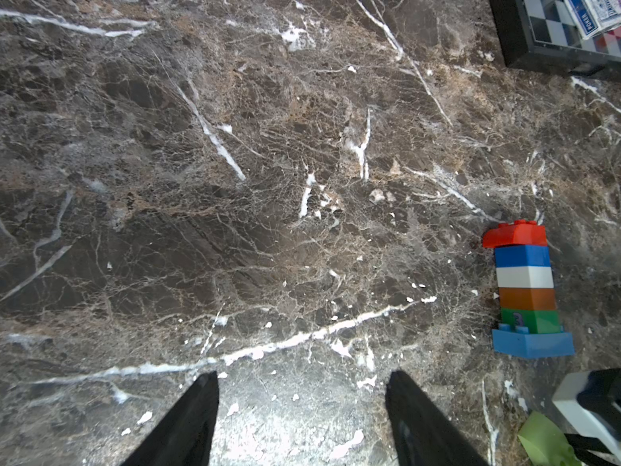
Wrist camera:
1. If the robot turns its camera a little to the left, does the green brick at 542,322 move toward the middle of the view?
no
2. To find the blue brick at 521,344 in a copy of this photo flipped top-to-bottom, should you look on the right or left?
right
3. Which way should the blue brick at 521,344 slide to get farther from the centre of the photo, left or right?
right
